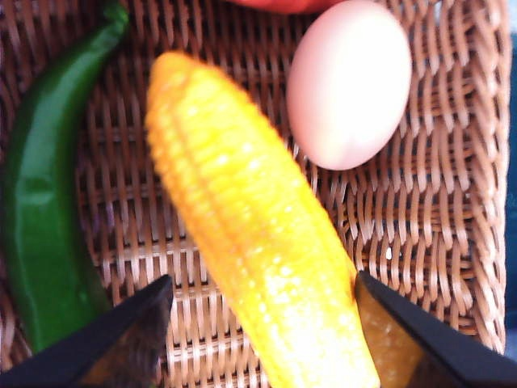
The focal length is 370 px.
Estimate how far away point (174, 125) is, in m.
0.109
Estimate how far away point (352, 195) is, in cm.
16.9
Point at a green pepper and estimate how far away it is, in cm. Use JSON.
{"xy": [40, 210], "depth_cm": 11.2}
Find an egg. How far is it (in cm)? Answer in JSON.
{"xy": [349, 85], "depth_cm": 12.8}
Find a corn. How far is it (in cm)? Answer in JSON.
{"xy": [258, 243], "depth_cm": 10.8}
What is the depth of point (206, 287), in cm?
15.8
